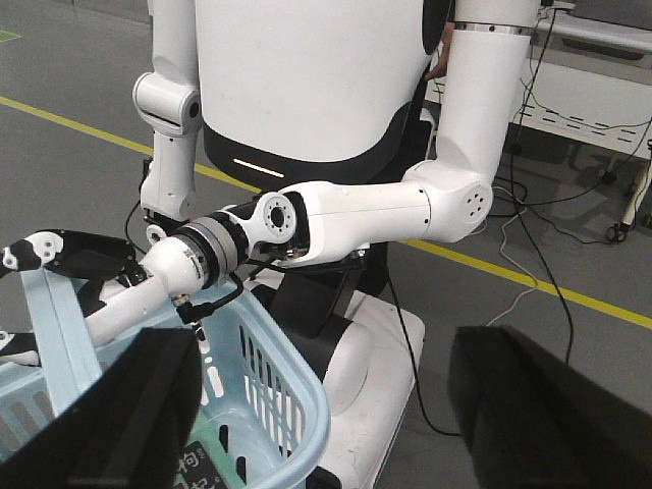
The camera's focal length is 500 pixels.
Q1. Quick one: how much further out is pixel (403, 252) than pixel (324, 15)?
A1. by 1381 millimetres

Q2. Quick one: how much further out is pixel (11, 197) than pixel (183, 105)?
A2. by 1120 millimetres

Q3. Quick one: how much further out is pixel (354, 336) than pixel (19, 254)?
A3. by 560 millimetres

Q4. Tell me how far into the scene pixel (577, 412) sits, measured from the camera.
A4. Maybe 82 millimetres.

Q5. Calculate the distance from pixel (324, 15) to pixel (354, 336).
A5. Somewhere around 599 millimetres.

